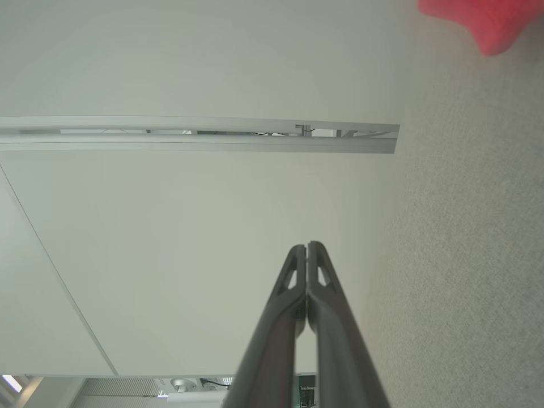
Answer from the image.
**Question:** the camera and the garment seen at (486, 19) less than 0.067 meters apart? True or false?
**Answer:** false

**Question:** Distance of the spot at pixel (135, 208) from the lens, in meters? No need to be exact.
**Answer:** Its depth is about 0.78 meters.

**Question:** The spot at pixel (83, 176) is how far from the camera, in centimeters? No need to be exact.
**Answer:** Its depth is about 75 centimeters.

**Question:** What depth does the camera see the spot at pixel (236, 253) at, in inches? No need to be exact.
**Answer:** I'd estimate 32 inches.

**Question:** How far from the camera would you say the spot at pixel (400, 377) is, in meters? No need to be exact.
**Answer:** Somewhere near 0.29 meters.

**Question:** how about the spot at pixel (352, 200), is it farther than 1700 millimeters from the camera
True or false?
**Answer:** false

